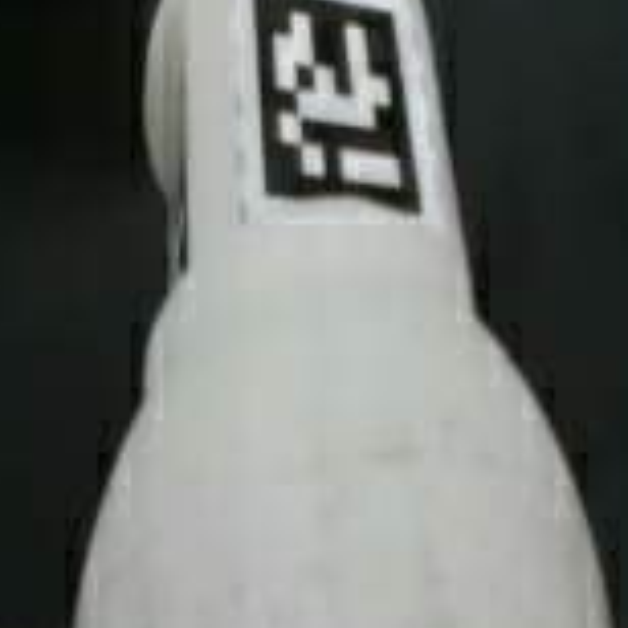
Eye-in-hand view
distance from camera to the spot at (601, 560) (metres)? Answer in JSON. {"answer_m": 0.170}
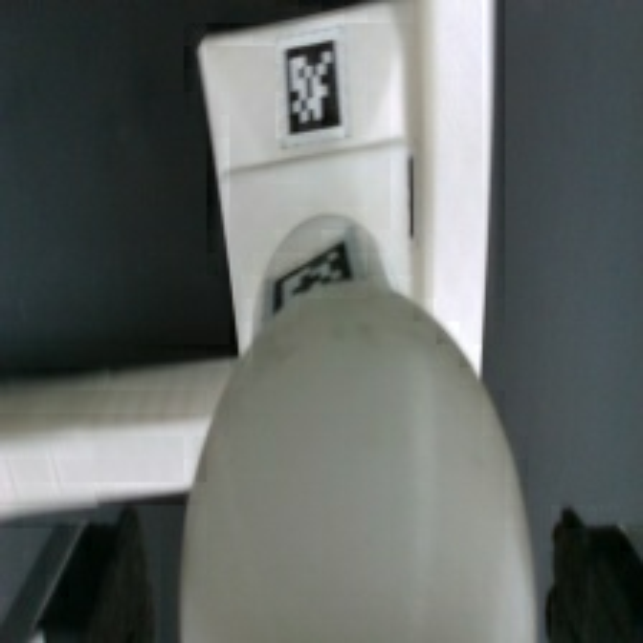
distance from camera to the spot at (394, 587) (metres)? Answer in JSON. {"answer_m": 0.072}
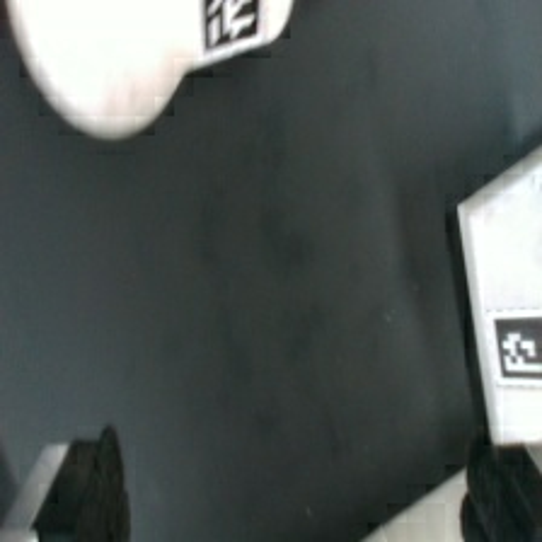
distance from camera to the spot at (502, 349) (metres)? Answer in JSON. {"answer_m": 0.188}
